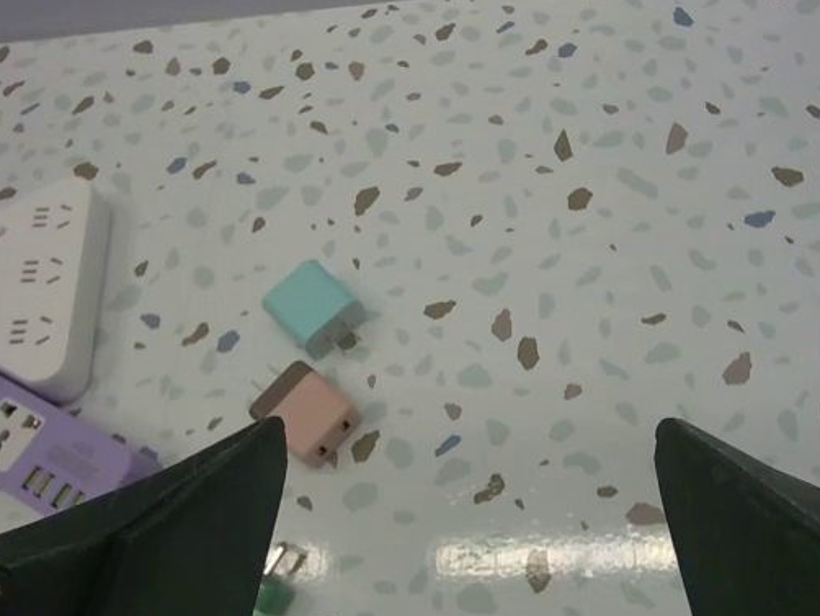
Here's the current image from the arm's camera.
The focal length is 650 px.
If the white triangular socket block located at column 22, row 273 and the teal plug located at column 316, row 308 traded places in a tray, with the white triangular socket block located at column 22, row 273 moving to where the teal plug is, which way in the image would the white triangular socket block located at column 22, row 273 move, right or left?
Right
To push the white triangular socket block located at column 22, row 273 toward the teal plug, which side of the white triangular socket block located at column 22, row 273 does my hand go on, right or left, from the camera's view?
Left
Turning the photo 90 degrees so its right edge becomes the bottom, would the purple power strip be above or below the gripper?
Above
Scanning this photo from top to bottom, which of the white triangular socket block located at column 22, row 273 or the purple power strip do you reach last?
The purple power strip
